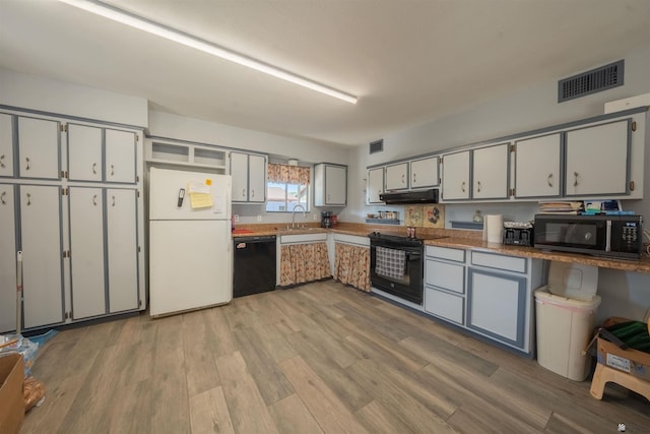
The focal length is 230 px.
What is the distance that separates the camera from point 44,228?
2285 millimetres

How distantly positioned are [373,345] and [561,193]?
222 centimetres

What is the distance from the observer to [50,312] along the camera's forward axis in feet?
7.61

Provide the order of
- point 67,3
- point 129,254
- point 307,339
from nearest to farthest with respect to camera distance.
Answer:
point 67,3, point 307,339, point 129,254

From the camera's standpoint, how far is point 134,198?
266 centimetres

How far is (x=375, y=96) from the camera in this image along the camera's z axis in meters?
2.61

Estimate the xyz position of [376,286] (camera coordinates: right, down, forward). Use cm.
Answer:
(76, 102, 335)

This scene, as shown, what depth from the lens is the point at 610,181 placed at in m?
1.83

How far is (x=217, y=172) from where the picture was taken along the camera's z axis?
11.9ft

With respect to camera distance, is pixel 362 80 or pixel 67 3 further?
pixel 362 80

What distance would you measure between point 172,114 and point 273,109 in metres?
1.51

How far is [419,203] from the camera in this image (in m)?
3.40

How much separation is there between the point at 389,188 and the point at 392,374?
2553 mm

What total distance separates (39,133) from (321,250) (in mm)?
3603

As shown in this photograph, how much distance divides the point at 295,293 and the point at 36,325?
2.73 meters

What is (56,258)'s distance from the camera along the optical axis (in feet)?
7.67

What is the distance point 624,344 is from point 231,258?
3.67m

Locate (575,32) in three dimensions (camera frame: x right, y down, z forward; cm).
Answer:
(182, -134, 165)

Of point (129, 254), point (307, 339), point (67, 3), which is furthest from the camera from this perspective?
point (129, 254)

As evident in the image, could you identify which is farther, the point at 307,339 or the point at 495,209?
the point at 495,209

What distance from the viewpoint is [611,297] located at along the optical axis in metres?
1.97

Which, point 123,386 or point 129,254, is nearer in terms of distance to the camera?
point 123,386

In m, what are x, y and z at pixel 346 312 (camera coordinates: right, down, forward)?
(0.28, 1.20, 2.86)
